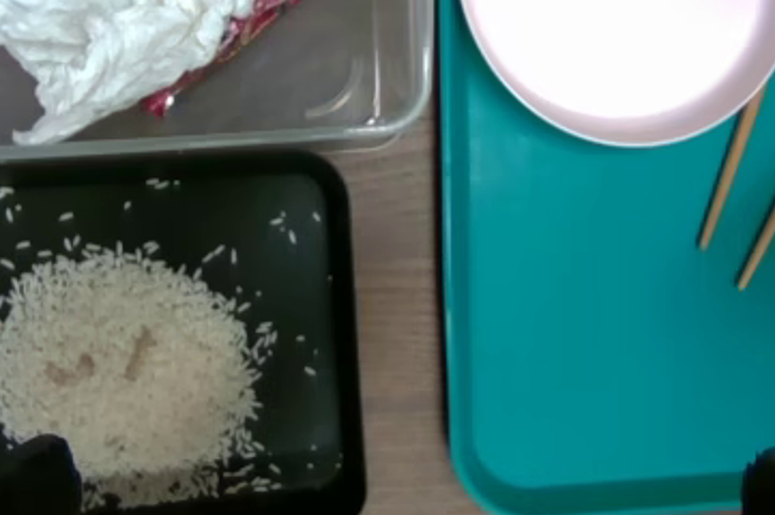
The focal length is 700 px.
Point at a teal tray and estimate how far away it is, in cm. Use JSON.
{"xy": [634, 374], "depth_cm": 38.8}
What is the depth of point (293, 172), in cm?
35.8
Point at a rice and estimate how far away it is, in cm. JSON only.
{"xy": [119, 348], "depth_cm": 35.1}
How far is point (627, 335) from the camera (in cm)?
38.6
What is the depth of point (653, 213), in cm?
38.4
